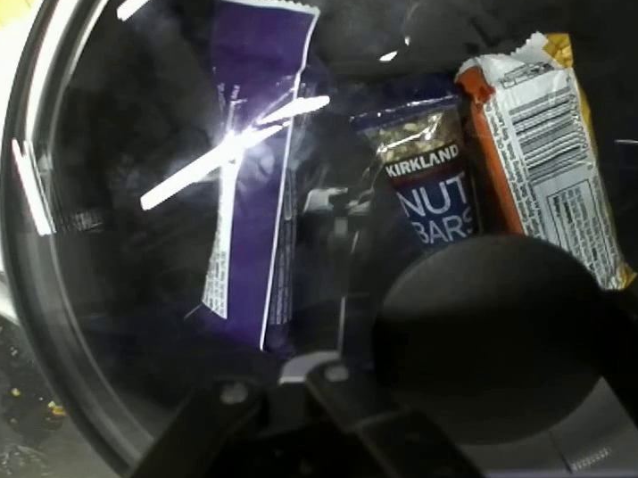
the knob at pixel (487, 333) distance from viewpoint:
15.3 cm.
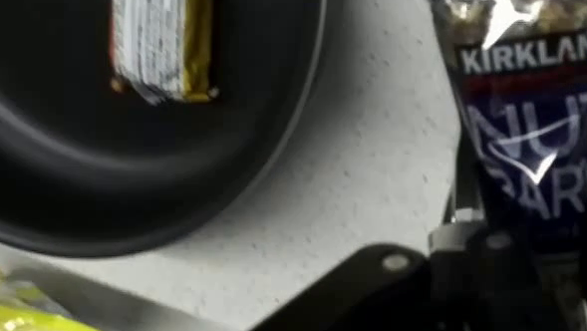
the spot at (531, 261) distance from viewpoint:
12.0 cm.
